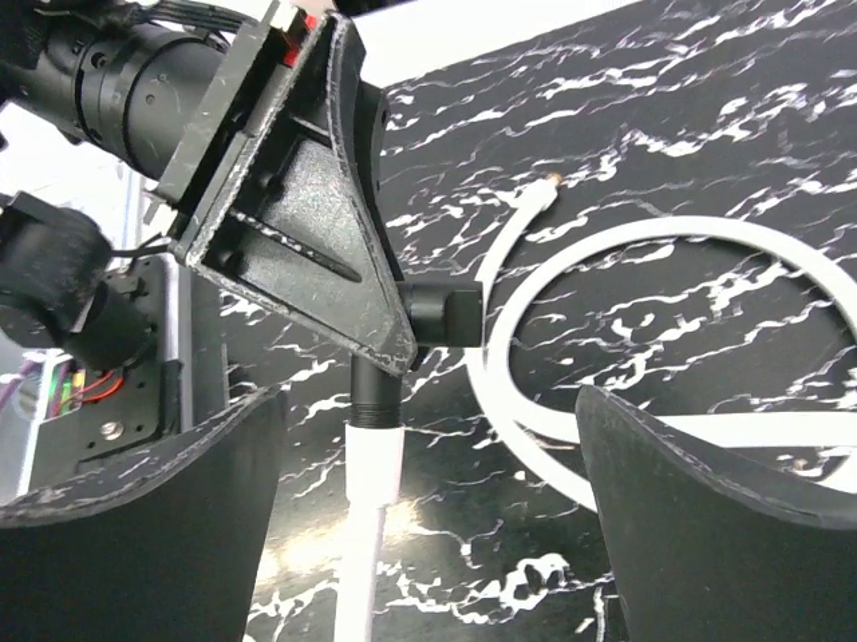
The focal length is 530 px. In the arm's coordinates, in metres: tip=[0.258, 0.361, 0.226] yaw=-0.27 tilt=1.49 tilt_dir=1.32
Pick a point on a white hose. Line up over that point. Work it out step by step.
White hose: pixel (837, 434)
Going straight down, the gripper lands at: (490, 554)
Error right in the image ≈ 0.157 m
Error up in the image ≈ 0.018 m
Image right, in the arm's axes = (cos(yaw), sin(yaw)) = (cos(-0.27), sin(-0.27)) = (0.964, -0.267)
Image up, in the arm's axes = (-sin(yaw), cos(yaw)) = (0.267, 0.964)
Move = error right × image right + error up × image up = 0.157 × (0.964, -0.267) + 0.018 × (0.267, 0.964) = (0.156, -0.025) m
New position = tip + move = (0.258, 0.361) + (0.156, -0.025) = (0.414, 0.336) m
Distance to move = √(0.156² + (-0.025)²) = 0.158 m
Already lined up (within 0.02 m)? 0.158 ≥ 0.02, so no
